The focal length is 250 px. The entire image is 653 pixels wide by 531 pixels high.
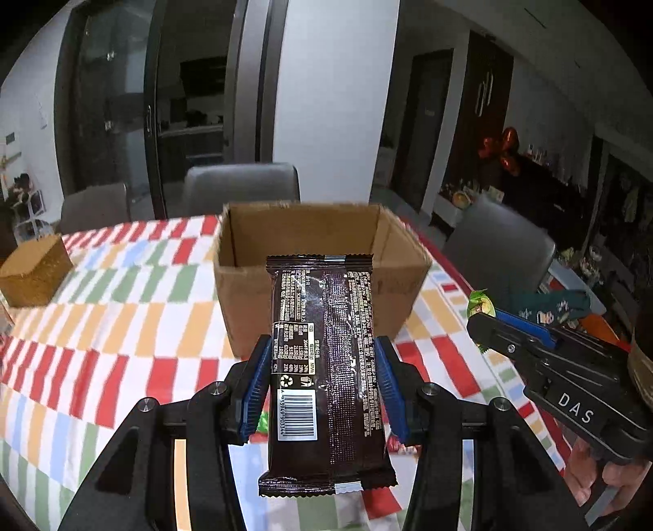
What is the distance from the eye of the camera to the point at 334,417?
3.87 inches

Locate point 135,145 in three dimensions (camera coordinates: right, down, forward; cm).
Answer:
(-213.9, -151.3, 195.6)

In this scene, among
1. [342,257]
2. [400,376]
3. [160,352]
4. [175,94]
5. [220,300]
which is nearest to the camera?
[400,376]

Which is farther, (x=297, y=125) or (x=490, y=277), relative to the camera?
(x=297, y=125)

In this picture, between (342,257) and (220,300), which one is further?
(220,300)

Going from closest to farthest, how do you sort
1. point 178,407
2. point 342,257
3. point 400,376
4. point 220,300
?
point 178,407 → point 400,376 → point 342,257 → point 220,300

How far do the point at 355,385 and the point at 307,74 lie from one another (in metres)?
1.405

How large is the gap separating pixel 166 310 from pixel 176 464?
25.0cm

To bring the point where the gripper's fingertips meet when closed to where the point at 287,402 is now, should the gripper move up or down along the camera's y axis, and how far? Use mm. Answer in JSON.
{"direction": "down", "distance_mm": 20}

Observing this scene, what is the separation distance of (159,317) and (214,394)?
0.352 m

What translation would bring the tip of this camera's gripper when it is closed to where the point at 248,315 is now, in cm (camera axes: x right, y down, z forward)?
(-8.0, 0.5, 12.7)

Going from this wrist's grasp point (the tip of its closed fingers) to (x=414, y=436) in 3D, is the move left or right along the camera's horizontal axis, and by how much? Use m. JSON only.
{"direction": "right", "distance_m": 0.028}

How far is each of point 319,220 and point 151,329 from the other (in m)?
0.313

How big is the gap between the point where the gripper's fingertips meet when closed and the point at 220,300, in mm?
151

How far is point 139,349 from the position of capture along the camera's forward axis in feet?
0.942

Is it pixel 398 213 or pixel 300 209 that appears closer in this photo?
pixel 300 209

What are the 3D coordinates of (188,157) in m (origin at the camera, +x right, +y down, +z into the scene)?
(-1.813, -1.622, 2.743)

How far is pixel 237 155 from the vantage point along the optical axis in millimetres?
1403

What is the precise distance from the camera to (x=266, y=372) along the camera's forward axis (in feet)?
0.338

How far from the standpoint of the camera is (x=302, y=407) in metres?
0.099

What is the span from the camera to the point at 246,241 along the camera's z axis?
360 millimetres

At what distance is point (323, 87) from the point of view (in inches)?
40.85

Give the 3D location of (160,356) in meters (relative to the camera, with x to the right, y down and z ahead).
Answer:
(-0.230, 0.111, 0.288)

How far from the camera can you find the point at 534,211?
1.975m

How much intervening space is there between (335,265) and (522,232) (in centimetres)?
81.4

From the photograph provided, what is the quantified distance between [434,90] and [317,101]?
225.1 cm

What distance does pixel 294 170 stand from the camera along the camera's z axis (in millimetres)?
744
